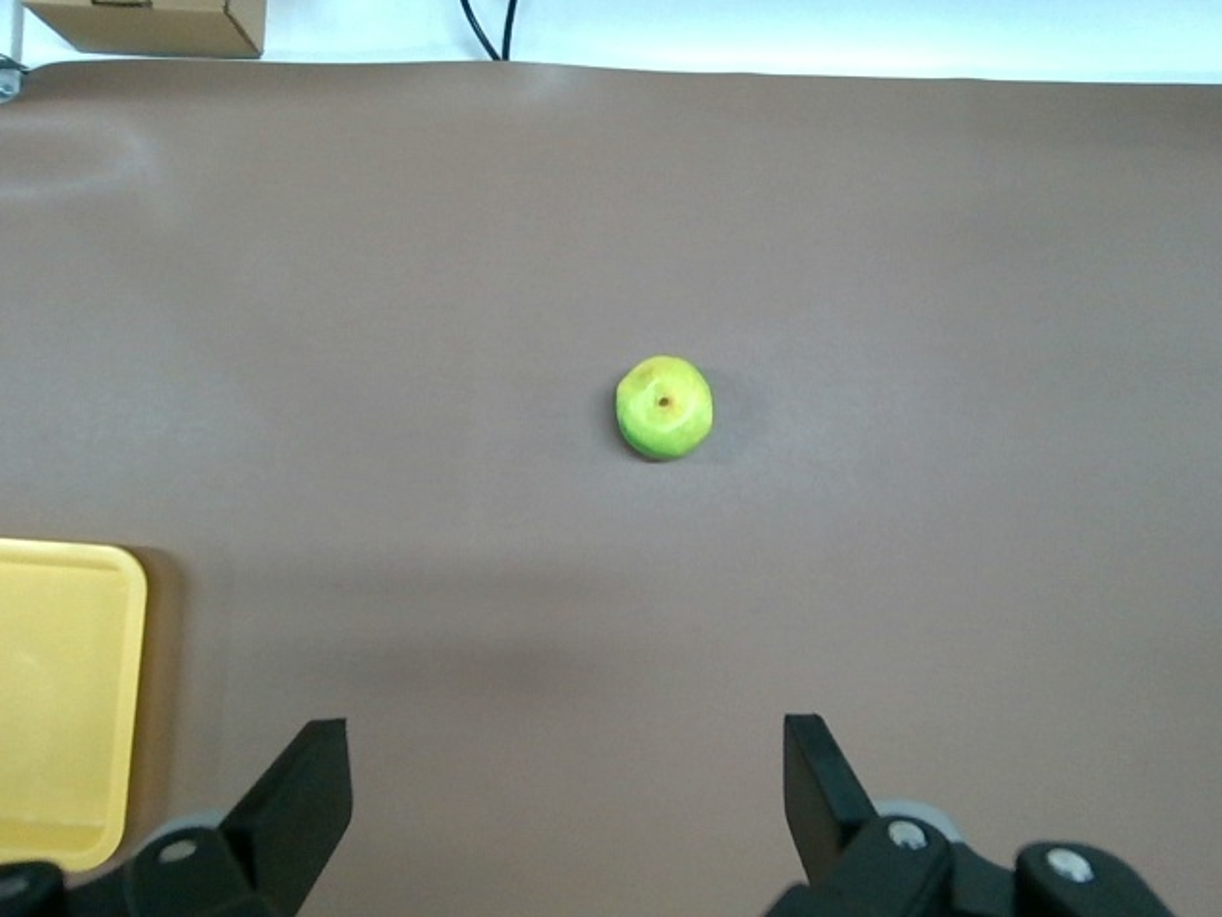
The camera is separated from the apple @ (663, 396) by twenty-three inches.
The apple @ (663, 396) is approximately three inches in width.
